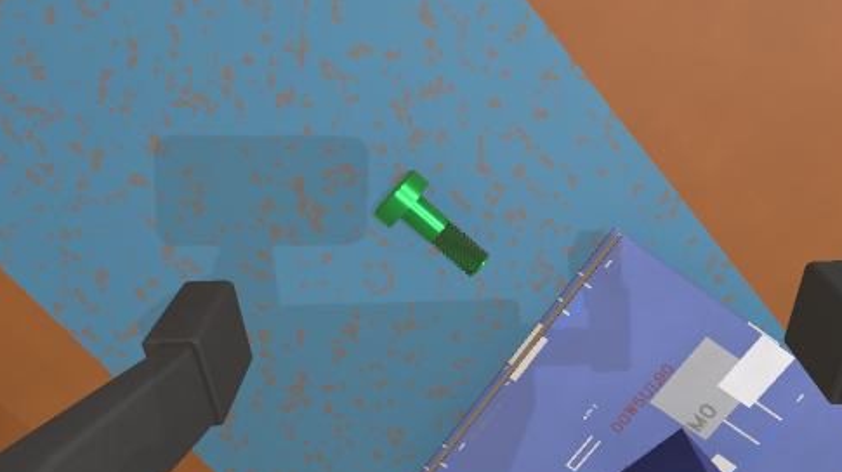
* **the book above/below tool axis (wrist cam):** 9.7 centimetres down
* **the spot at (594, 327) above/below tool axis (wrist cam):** 7.4 centimetres down
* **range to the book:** 22.4 centimetres
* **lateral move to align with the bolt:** 2.3 centimetres left
